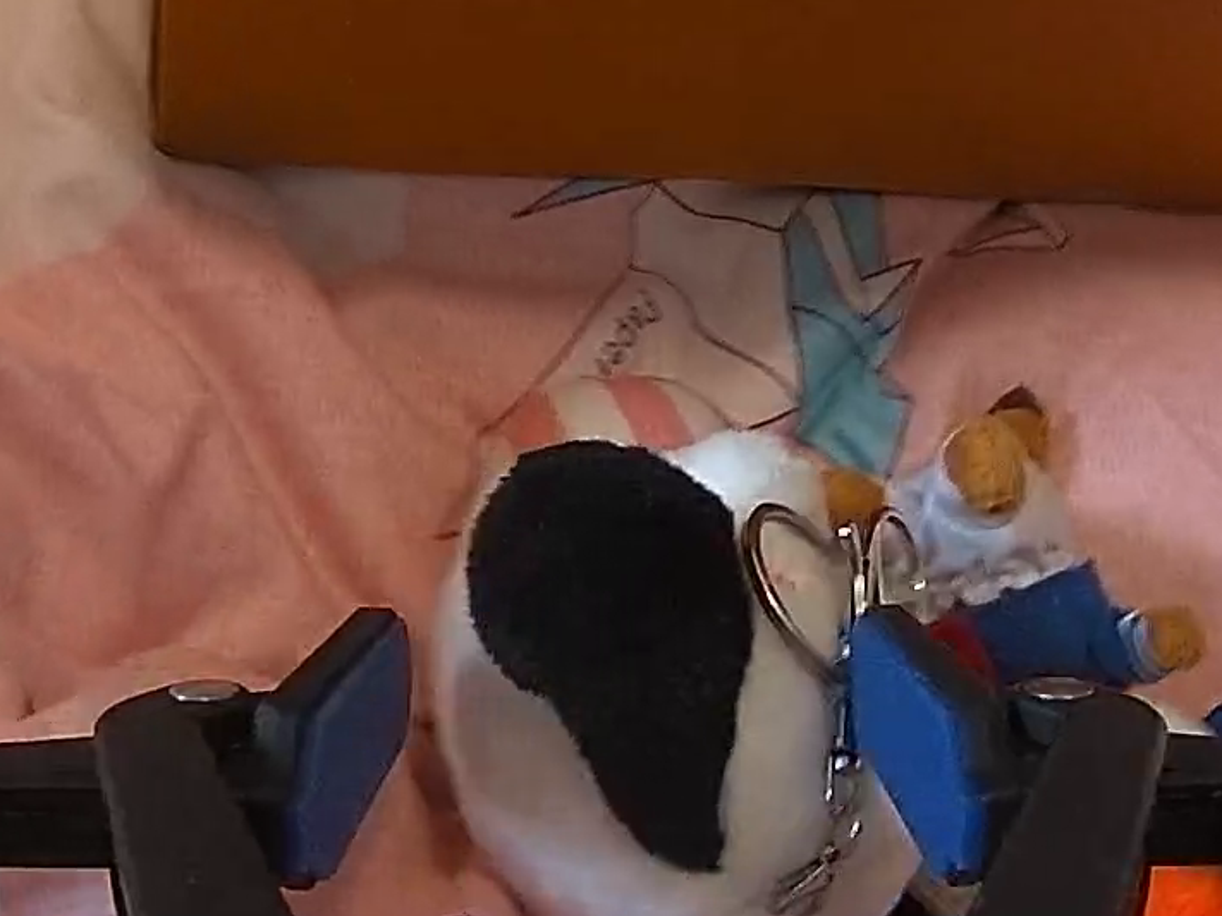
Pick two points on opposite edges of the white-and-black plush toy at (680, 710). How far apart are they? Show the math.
Physical size ~ 4.8 cm
Edge pixels: (449, 767), (817, 677)
Apparent size = sqrt((817 - 449)**2 + (767 - 677)**2) = 379 px
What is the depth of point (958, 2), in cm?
22.3
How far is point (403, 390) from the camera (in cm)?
22.9
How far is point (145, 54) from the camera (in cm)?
23.0
